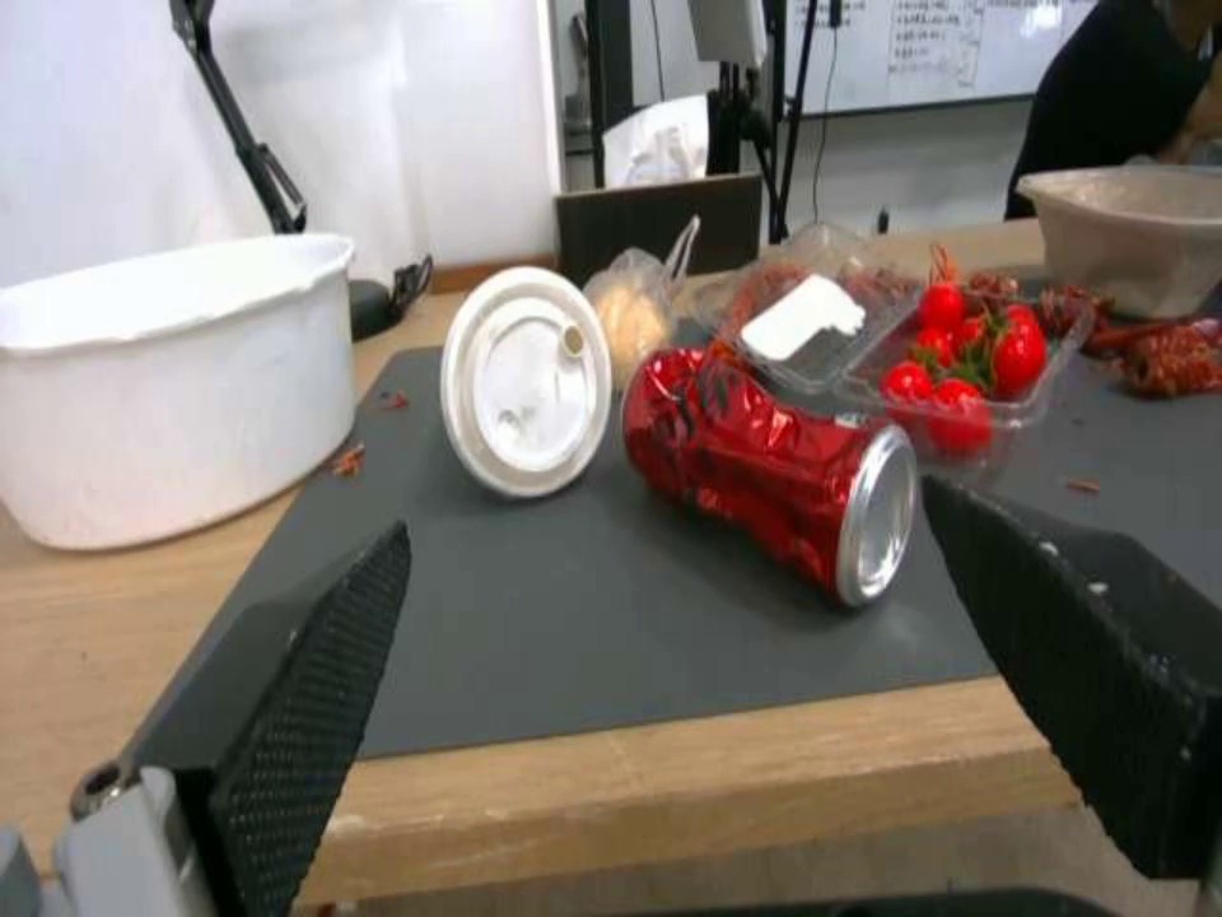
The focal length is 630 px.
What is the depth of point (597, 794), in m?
0.194
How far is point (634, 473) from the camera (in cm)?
35.0
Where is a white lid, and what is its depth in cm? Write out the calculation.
Pixel: (523, 358)
Edge pixels: (441, 382), (610, 382)
Size in the image = 610 - 441 = 169 px
Real size: about 8.7 cm
Distance = focal length * real size / size in the image = 630 * 8.7 / 169 = 32.4 cm
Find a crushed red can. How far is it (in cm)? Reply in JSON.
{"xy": [821, 488], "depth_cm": 22.9}
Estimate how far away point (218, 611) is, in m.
0.286
